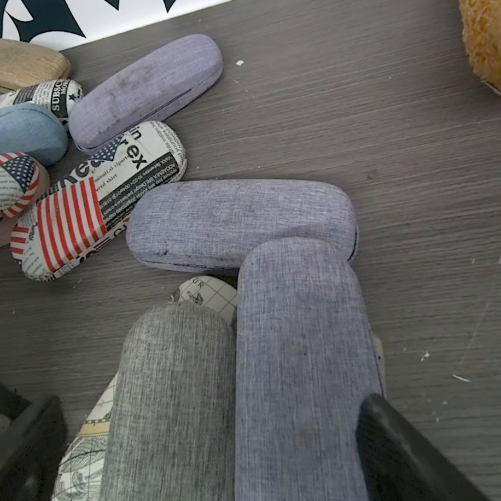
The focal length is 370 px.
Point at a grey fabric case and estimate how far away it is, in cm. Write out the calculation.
Location: (199, 224)
Edge pixels: (128, 227), (356, 224)
Size in pixels = sqrt((356 - 128)^2 + (227 - 224)^2) = 228 px
Real size: about 15.2 cm
Distance from the camera = focal length * real size / size in pixels = 370 * 15.2 / 228 = 24.7 cm
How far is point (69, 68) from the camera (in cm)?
42.5
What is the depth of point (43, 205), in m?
0.29
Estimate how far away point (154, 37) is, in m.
0.45
